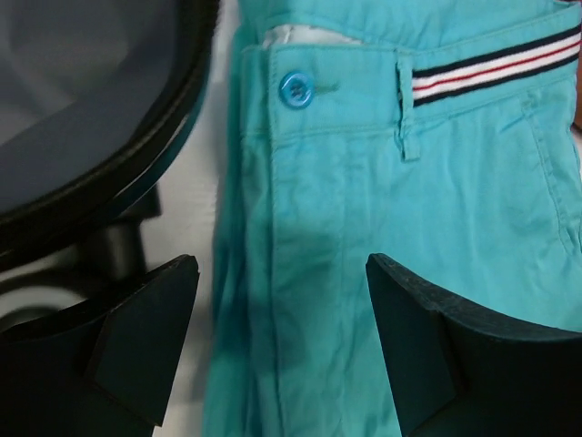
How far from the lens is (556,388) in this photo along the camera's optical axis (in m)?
0.05

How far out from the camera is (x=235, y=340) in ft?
0.56

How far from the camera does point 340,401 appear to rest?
16.6cm

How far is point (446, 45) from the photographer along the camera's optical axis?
0.19 m

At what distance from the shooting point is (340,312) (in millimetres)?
172

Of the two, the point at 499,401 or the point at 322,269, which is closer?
the point at 499,401

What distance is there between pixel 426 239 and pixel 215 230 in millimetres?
114

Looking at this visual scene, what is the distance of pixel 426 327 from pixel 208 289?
12.2 centimetres

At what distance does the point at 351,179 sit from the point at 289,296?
6.1cm

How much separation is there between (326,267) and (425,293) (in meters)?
0.07

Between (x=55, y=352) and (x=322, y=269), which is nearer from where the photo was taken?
(x=55, y=352)

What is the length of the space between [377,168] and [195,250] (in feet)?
0.33

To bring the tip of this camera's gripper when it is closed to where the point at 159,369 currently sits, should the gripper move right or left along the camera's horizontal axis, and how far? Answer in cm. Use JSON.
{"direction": "left", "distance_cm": 3.9}

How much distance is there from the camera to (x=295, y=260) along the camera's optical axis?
6.33 inches

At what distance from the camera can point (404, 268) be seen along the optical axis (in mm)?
124

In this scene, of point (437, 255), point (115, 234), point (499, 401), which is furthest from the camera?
point (437, 255)

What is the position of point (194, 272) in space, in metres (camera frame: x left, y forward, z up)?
(0.044, 0.157, -0.022)

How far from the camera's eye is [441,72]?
189mm

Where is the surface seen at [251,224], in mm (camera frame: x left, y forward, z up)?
(19, 160, 0)

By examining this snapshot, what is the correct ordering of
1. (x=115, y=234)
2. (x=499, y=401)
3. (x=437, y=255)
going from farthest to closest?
(x=437, y=255), (x=115, y=234), (x=499, y=401)

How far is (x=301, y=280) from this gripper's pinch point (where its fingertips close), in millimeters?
18

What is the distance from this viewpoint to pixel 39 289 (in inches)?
4.65

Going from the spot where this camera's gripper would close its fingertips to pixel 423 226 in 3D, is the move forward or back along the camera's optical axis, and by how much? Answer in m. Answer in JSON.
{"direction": "forward", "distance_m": 0.043}

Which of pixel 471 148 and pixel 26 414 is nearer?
pixel 26 414

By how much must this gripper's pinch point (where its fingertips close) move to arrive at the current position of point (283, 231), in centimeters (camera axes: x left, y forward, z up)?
(-0.1, 1.0, 1.3)

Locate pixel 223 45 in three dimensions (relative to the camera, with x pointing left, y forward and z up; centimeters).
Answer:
(3.9, 19.4, 9.7)

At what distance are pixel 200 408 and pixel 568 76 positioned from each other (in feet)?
0.93
